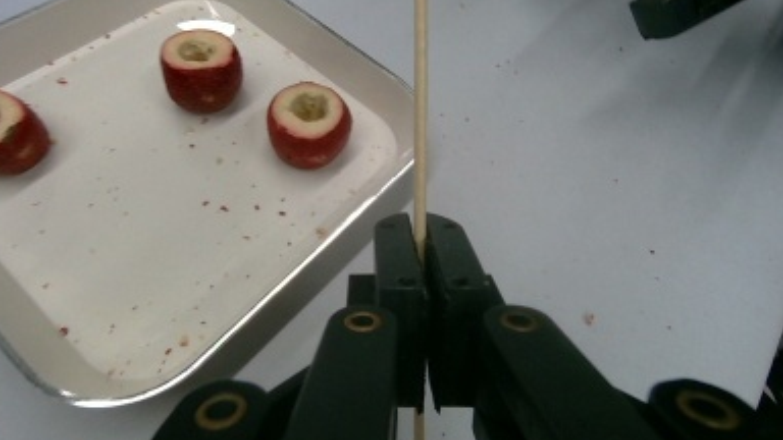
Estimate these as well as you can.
Q: How far does the camera sit from the fruits?
A: 15.4 centimetres
Q: How far does the camera sit from the tray?
A: 14.5 centimetres
Q: How wide is one of the fruits, for grasping purposes?
A: 2.8 centimetres
